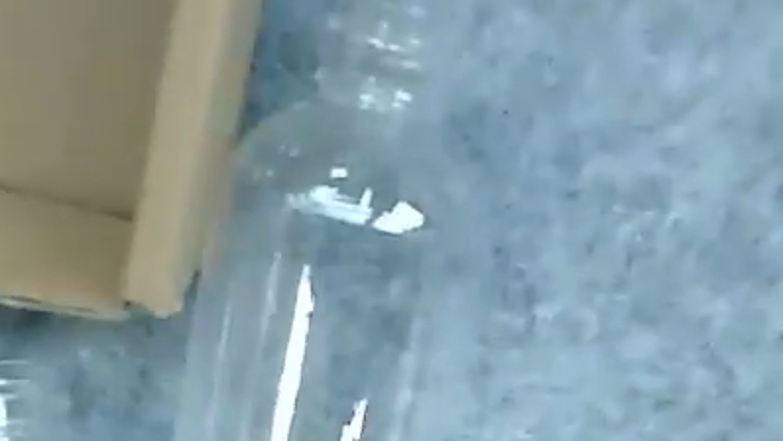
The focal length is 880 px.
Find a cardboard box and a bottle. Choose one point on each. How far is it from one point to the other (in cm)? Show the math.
Cardboard box: at (2, 30), depth ≈ 13.9 cm
Bottle: at (317, 272), depth ≈ 15.2 cm
Gap across the image ≈ 6.1 cm
Depth gap = 15.2 - 13.9 = 1.3 cm
Total distance = √(gap across the image² + depth gap²) = √(6.1² + 1.3²) = 6.2 cm
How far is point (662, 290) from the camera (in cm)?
15.2
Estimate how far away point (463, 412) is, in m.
0.160
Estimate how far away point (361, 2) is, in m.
0.139
